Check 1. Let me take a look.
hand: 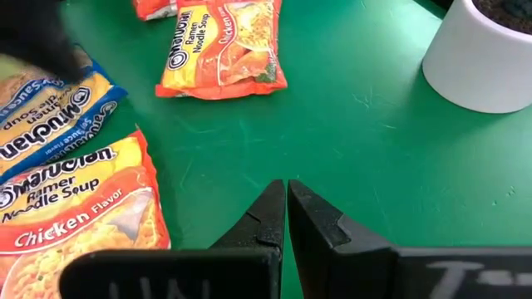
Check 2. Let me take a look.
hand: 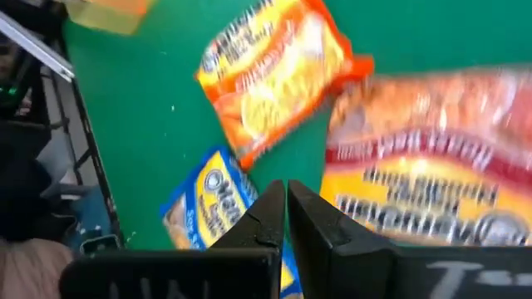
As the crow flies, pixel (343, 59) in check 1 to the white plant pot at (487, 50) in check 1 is 119 millimetres.
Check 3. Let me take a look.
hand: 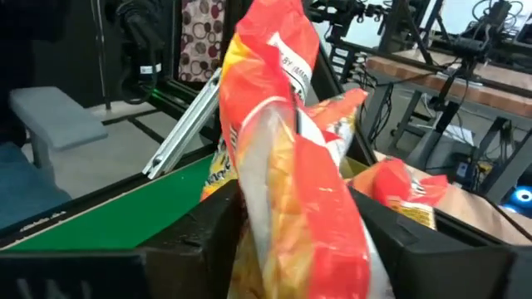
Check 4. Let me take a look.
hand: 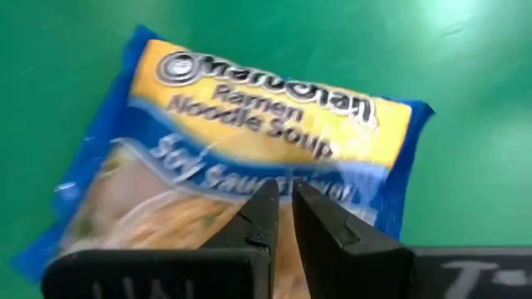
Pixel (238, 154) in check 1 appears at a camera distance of 235 millimetres.
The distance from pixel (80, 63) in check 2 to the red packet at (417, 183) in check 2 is 523 millimetres.
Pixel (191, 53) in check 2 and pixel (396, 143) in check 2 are 241 millimetres apart.
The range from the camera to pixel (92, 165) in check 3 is 1611 millimetres.
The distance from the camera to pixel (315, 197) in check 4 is 88 millimetres.
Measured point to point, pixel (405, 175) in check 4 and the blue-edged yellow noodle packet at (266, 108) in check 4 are 81 millimetres apart.
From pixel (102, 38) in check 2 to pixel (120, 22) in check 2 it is 96 millimetres.
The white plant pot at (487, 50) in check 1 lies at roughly 200 millimetres from the camera.
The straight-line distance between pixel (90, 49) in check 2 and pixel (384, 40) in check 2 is 444 millimetres.
